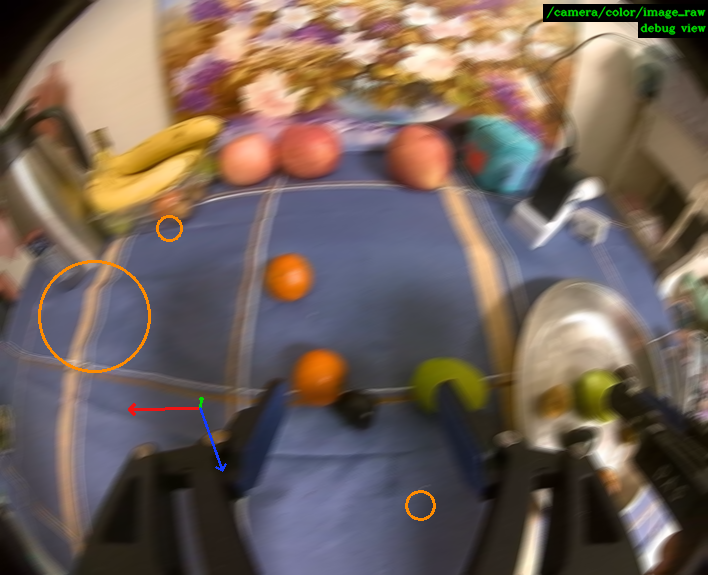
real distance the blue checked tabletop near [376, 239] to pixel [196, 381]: 7.8 inches
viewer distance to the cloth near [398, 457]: 6.3 inches
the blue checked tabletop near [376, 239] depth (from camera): 9.6 inches
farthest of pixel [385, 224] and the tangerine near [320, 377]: Pixel [385, 224]
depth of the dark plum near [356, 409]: 6.2 inches
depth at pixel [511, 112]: 10.4 inches
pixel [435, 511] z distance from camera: 5.5 inches
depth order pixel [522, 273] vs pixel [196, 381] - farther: Pixel [522, 273]
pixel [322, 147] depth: 10.2 inches
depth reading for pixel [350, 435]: 6.6 inches
